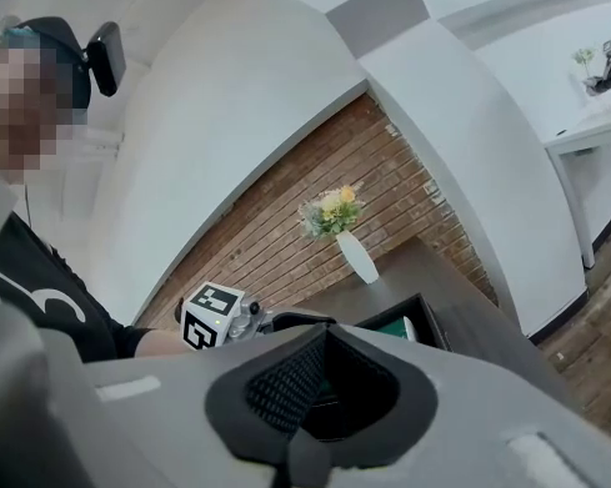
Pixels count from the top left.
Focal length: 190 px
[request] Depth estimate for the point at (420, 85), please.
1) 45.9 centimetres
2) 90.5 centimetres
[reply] 1) 45.9 centimetres
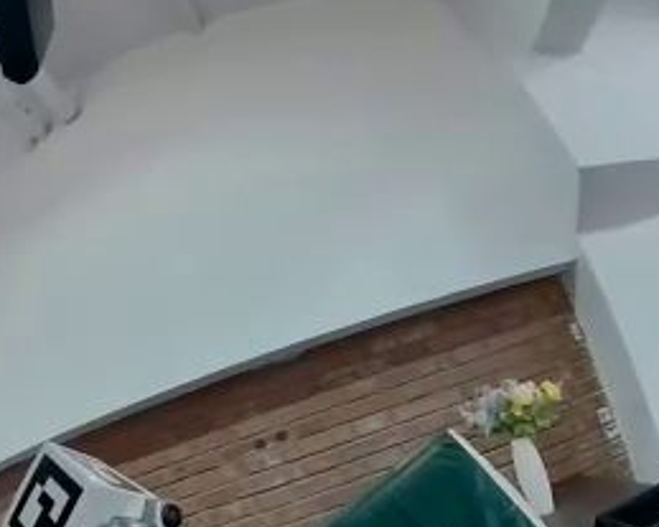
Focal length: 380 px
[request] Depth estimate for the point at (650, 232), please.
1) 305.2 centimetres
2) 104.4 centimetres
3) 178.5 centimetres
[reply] 2) 104.4 centimetres
